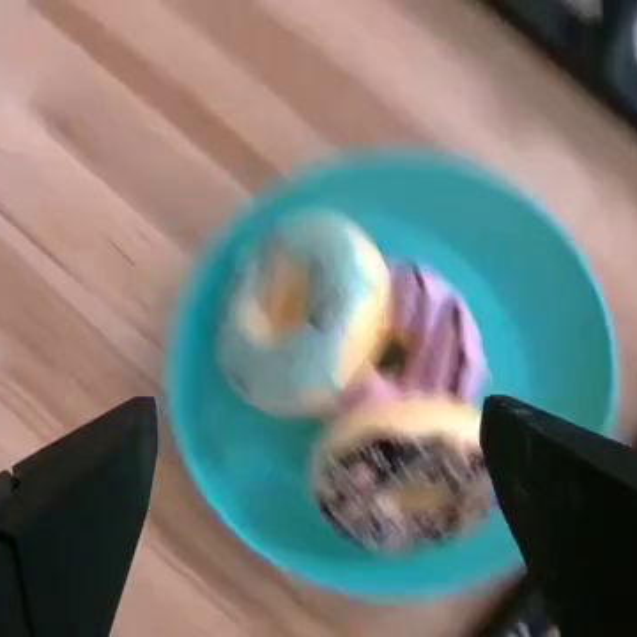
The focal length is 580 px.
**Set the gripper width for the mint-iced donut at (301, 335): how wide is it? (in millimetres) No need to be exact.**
~67 mm.

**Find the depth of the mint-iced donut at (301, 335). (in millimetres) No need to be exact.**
~223 mm.

